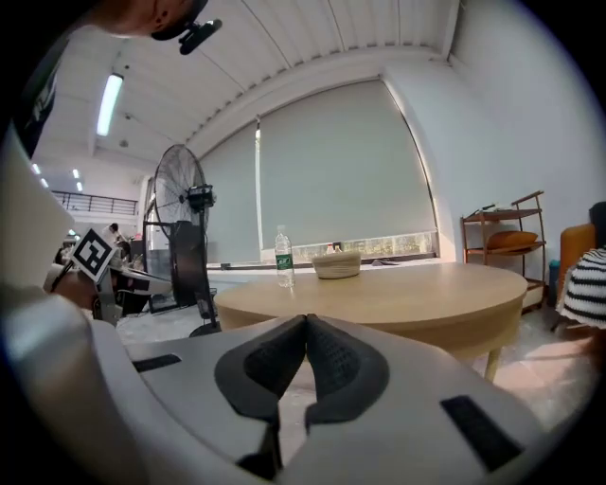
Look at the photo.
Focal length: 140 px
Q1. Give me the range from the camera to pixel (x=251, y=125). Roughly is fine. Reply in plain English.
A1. The estimated depth of pixel (x=251, y=125) from the camera is 195 cm.

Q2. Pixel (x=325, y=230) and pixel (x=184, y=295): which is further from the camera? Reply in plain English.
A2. Between pixel (x=325, y=230) and pixel (x=184, y=295), the more distant from the lens is pixel (x=184, y=295).

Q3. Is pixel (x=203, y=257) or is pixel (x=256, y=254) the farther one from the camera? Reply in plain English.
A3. Checking pixel (x=203, y=257) against pixel (x=256, y=254), the farther from the camera turns out to be pixel (x=256, y=254).

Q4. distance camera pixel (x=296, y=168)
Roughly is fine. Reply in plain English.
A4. In this image, the depth of pixel (x=296, y=168) is roughly 161 cm.

